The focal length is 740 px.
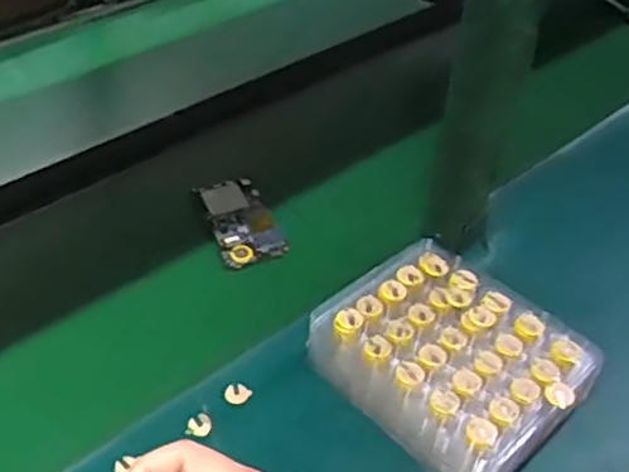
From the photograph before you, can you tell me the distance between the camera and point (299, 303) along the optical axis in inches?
28.97

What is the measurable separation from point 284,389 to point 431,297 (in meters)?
0.139

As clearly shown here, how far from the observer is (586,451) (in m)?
0.569

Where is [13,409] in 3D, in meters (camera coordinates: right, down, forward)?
(-0.235, 0.136, 0.569)

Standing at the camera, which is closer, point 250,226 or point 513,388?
point 513,388

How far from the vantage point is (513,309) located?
0.589 m

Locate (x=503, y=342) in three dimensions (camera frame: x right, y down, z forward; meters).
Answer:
(0.143, 0.081, 0.570)

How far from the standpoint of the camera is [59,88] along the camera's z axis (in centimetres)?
99.8

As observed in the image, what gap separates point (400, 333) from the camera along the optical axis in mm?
570

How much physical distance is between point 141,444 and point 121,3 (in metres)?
0.789

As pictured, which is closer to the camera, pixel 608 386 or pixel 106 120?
pixel 608 386

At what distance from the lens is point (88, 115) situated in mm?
1031

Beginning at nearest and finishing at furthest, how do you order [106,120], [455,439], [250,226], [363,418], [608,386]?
[455,439], [363,418], [608,386], [250,226], [106,120]

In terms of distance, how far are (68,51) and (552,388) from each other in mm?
812

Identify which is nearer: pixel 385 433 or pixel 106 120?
pixel 385 433

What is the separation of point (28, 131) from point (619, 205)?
75.6 centimetres

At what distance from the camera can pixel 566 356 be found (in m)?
0.561

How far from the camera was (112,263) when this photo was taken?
86.0 centimetres

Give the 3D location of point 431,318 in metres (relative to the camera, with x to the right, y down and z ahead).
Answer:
(0.091, 0.064, 0.582)

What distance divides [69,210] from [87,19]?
40.1 cm

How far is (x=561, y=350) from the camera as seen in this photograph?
56.5cm

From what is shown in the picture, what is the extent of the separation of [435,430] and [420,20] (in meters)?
0.731

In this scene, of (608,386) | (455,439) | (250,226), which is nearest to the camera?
(455,439)
